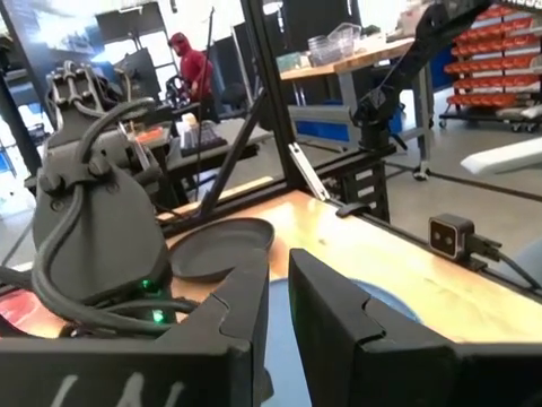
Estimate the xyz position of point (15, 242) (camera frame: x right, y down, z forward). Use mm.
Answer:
(-2907, 444, 3934)

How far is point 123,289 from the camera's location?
17.5 centimetres

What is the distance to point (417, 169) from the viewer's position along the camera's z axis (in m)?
2.960

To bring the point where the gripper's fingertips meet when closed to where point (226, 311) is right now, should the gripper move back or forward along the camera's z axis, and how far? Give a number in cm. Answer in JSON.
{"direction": "back", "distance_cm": 4.3}

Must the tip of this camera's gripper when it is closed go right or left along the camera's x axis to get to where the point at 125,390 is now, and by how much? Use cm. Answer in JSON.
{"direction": "left", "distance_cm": 1.7}

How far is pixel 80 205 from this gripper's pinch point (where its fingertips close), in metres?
0.128

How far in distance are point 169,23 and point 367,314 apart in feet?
16.282

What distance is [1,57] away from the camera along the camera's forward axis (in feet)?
3.391

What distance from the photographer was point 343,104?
2.762 metres

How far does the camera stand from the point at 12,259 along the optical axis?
342.4 cm

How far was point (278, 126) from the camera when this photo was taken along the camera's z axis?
828mm

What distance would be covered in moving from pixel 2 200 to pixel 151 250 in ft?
20.509

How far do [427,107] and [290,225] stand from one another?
9.329ft

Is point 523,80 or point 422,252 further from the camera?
point 523,80

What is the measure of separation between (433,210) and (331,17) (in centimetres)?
182.0

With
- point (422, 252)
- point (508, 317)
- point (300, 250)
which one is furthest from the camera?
point (422, 252)

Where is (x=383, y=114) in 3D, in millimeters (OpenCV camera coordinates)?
(260, -206, 872)

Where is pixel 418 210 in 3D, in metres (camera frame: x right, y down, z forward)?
(0.929, 0.048, 2.377)

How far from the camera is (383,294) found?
1.408ft

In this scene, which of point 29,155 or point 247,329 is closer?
point 247,329

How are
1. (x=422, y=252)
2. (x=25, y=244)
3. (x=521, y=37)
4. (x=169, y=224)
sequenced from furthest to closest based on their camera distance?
(x=25, y=244), (x=521, y=37), (x=169, y=224), (x=422, y=252)

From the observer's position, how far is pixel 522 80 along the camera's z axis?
3341 mm

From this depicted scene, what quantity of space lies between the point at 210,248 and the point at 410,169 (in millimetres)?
2690

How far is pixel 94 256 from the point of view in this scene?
177 mm

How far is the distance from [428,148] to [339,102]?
84.4 centimetres

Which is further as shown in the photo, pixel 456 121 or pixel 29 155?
pixel 456 121

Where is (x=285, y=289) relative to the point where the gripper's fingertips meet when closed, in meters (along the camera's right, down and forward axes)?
(0.015, 0.094, 0.375)
